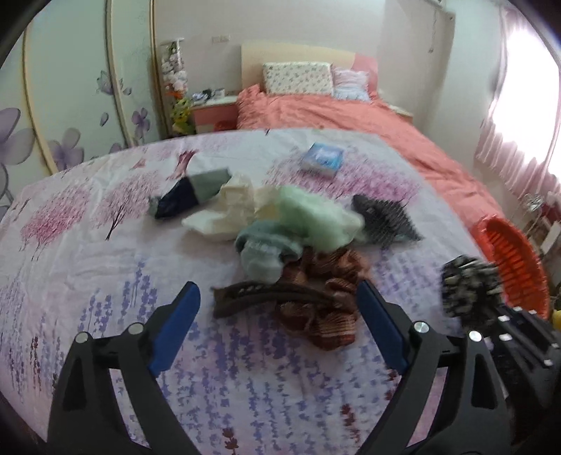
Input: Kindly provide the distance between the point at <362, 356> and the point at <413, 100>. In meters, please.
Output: 3.163 meters
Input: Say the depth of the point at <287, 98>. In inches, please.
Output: 62.2 inches
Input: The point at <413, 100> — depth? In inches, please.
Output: 81.6 inches
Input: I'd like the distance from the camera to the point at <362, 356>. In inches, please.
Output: 5.5 inches
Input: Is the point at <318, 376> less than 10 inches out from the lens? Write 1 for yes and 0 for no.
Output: 1
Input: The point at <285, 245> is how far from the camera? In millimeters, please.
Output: 156 millimeters
